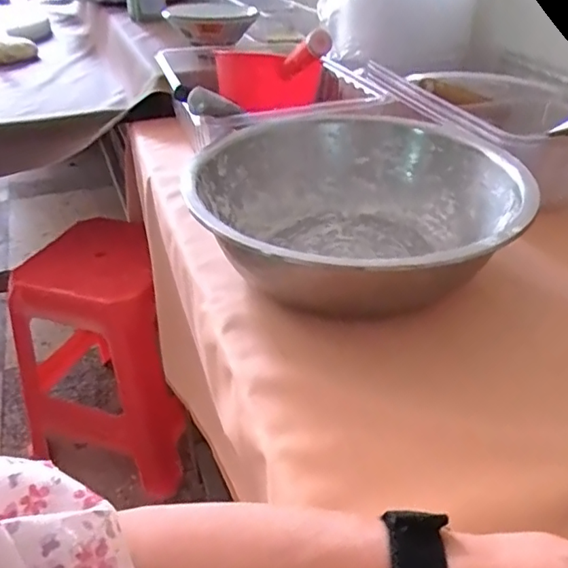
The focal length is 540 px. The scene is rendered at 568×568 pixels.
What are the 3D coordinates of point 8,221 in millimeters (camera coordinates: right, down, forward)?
(-1171, -264, 2312)

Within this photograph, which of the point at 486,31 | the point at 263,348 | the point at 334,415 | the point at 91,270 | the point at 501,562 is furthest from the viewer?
the point at 91,270

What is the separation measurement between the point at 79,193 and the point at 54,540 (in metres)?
2.239

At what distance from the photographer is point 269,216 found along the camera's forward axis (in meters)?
0.657

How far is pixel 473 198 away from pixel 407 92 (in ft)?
0.793

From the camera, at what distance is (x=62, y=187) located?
224.2cm

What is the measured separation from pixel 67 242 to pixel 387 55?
2.350ft

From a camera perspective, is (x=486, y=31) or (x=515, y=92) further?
(x=486, y=31)

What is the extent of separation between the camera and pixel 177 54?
941 millimetres

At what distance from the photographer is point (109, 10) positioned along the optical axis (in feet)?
4.743

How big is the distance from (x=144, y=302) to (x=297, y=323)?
1.850 ft

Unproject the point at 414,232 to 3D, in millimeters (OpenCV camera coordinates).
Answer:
(158, -63, 660)

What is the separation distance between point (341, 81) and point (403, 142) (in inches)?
10.94

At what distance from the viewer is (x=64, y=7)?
1.960 m

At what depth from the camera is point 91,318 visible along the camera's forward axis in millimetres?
1032

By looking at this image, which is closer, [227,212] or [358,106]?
[227,212]

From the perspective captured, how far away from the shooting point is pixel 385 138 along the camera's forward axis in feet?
2.192

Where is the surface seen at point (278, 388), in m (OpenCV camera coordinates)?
(-0.004, 0.086, 0.447)

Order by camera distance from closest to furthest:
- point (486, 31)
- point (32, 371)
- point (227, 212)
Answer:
point (227, 212)
point (486, 31)
point (32, 371)

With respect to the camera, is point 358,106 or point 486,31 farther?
point 486,31

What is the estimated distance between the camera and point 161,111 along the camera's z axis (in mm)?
1023

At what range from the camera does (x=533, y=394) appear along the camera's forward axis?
1.418 feet

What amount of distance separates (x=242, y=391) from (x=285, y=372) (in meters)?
0.040
